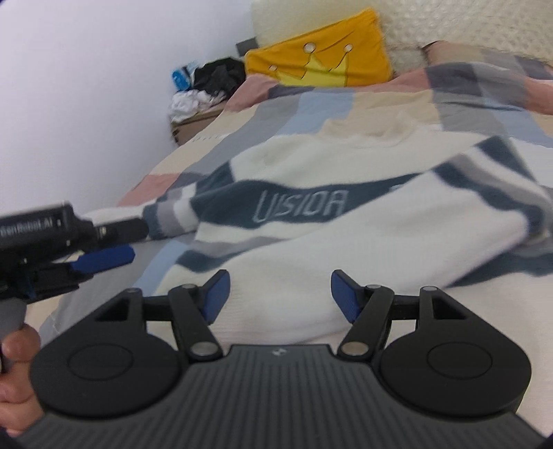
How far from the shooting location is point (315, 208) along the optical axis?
33.4 cm

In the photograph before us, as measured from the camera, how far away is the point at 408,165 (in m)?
0.337

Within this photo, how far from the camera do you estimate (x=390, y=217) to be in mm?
232

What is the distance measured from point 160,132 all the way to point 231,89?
0.446 metres

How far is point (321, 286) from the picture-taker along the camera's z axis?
0.712 ft

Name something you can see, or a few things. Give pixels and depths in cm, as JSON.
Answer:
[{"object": "patchwork bed", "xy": [346, 103], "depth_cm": 68.2}]

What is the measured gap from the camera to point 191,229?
391 mm

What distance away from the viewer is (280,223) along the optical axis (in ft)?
1.072

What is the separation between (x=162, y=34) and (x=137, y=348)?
5.241 feet

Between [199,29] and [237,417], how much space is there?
1780 millimetres

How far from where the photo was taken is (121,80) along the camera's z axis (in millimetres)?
957

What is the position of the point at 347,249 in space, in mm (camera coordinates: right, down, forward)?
(60, 33, 227)

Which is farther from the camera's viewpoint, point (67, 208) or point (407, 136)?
point (407, 136)

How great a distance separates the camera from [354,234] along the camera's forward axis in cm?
23.4

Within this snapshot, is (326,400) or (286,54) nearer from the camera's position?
(326,400)

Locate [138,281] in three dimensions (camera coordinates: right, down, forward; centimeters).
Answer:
(-21.3, 10.2, 32.9)

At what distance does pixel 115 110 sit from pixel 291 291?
48.97 inches

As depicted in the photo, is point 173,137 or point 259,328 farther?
point 173,137
